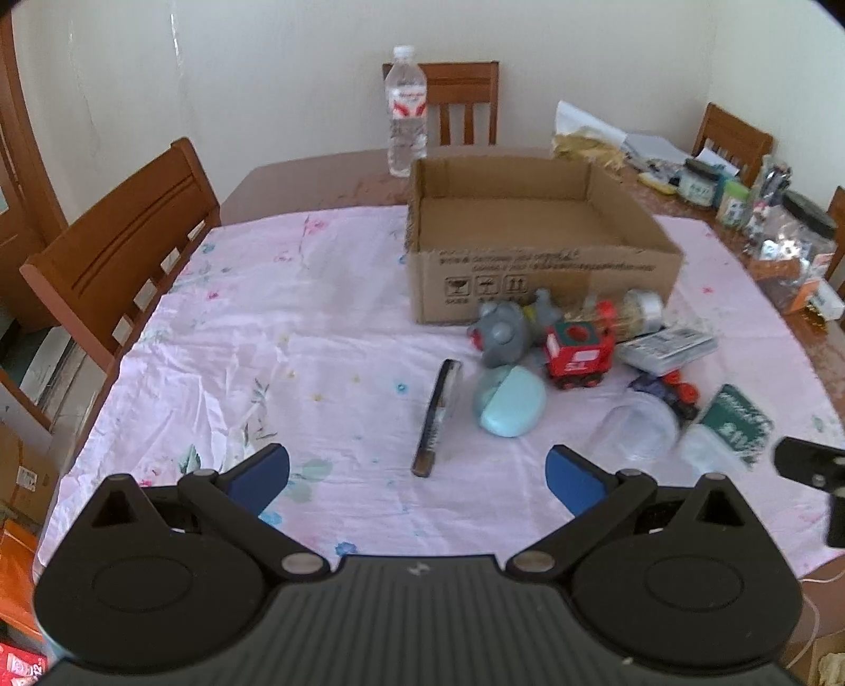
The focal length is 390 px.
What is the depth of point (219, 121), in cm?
114.3
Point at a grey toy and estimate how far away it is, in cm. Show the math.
Position in the image: (500, 334)
Edges: (474, 344), (526, 320)
Size in pixels = sqrt((526 - 474)^2 + (344 - 320)^2) = 57 px
Physical size: about 4.6 cm
Distance = focal length * physical size / size in pixels = 390 * 4.6 / 57 = 31.5 cm
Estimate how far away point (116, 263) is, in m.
0.423
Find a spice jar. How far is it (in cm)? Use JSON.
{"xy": [700, 179], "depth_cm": 49.7}
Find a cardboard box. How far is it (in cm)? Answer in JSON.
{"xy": [494, 227], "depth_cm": 44.4}
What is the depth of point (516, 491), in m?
0.241
